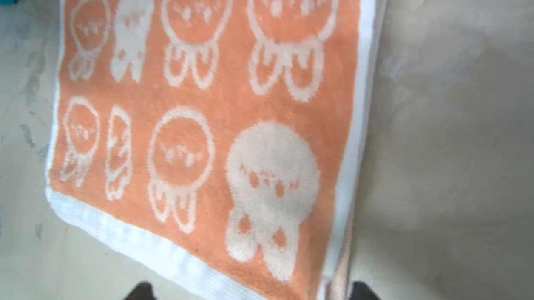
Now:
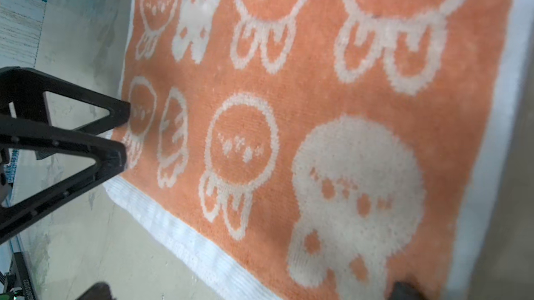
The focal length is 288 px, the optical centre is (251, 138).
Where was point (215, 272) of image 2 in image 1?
[171, 265]
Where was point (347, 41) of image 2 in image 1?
[258, 61]
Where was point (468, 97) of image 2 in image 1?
[339, 101]
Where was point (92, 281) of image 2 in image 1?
out of view
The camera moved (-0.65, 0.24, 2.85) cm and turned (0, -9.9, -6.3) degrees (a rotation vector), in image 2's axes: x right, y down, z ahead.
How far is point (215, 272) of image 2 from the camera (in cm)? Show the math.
Match in image 1: (171, 265)
Lens distortion: small, but non-square pixels can throw off triangulation
Depth by eye ≈ 16.0 cm
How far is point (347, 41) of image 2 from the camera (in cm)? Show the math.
Match in image 1: (258, 61)
Lens distortion: small
Without the rotation = (258, 61) rotated by (0, 9.9, 6.3) degrees = (317, 63)
Parallax in x = 317 - 347 = -30 px
Pixels from centre = 317 - 251 = 66 px
Depth = (focal length × move right - pixels from centre × move ahead) / parallax = (288 × (-0.65) - 66 × 2.85) / (-30) = (-187.2 - 188.1) / (-30) = -375.3 / (-30) = 12.5 cm
